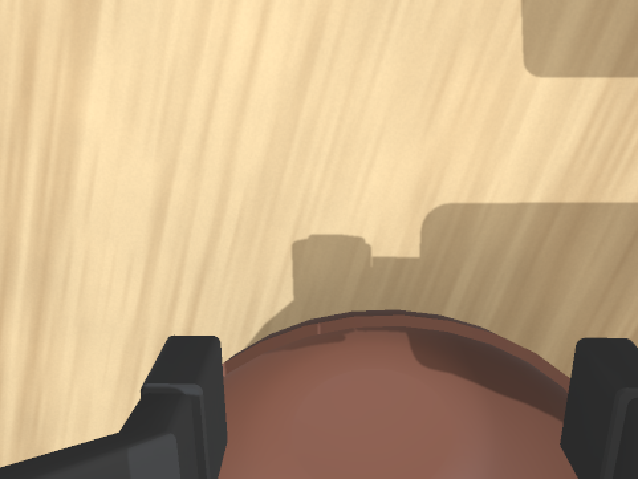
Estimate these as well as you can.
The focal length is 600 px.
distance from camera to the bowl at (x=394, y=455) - 8.1 inches.
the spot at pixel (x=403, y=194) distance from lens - 7.0 inches.
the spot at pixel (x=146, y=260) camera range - 7.3 inches.
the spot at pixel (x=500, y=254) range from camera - 7.2 inches.
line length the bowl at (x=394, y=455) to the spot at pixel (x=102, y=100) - 5.9 inches.
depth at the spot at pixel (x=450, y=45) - 6.4 inches.
